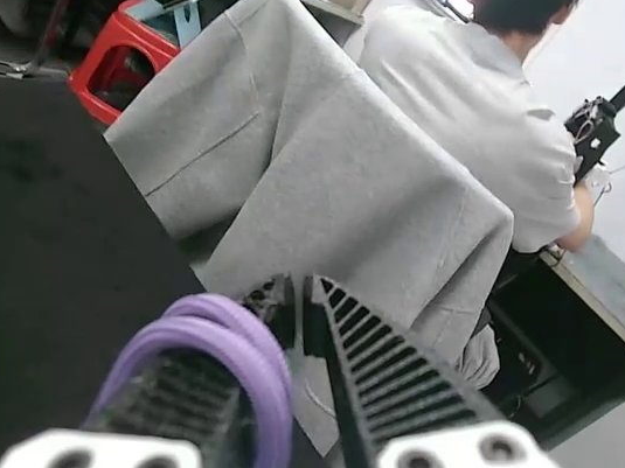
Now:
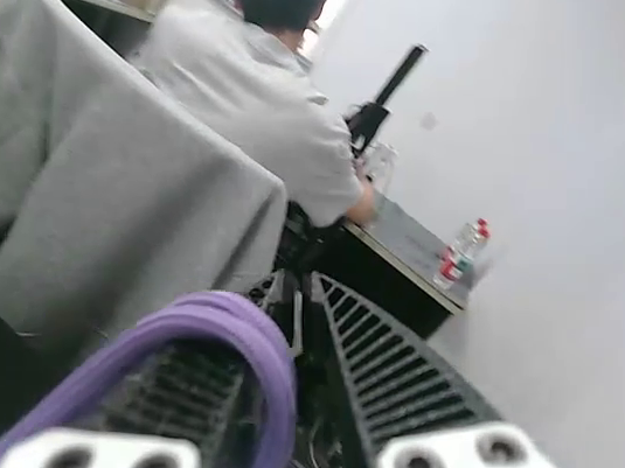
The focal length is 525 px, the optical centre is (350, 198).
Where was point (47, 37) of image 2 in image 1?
[286, 38]
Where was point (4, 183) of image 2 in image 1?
[229, 177]
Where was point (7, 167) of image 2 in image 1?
[234, 162]
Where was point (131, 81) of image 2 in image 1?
[360, 85]
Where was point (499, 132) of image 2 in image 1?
out of view
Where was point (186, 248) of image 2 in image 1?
[395, 269]
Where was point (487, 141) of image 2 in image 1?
out of view
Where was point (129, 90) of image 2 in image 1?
[359, 96]
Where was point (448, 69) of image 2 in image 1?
out of view
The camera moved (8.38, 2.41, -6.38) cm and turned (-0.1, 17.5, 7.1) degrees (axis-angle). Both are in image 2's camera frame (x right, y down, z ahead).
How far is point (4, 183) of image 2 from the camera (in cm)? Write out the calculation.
Match in image 1: (229, 177)
Lens distortion: small
Corrected for the turn = (229, 177) rotated by (0.1, -17.5, -7.1) degrees = (39, 201)
Parallax in x = 39 − 4 = 35 px
Pixels from centre = 39 − 350 = -311 px
Depth = (focal length × move right − pixels from centre × move ahead) ÷ parallax = (525 × 8.38 − (-311) × (-6.38)) ÷ 35 = (4399.5 − 1984.18) ÷ 35 = 2415.32 ÷ 35 = 69.0 cm
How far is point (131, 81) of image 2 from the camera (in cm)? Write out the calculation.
Match in image 1: (360, 85)
Lens distortion: small
Corrected for the turn = (360, 85) rotated by (0.1, -17.5, -7.1) degrees = (181, 89)
Parallax in x = 181 − 131 = 50 px
Pixels from centre = 181 − 350 = -169 px
Depth = (focal length × move right − pixels from centre × move ahead) ÷ parallax = (525 × 8.38 − (-169) × (-6.38)) ÷ 50 = (4399.5 − 1078.22) ÷ 50 = 3321.28 ÷ 50 = 66.4 cm
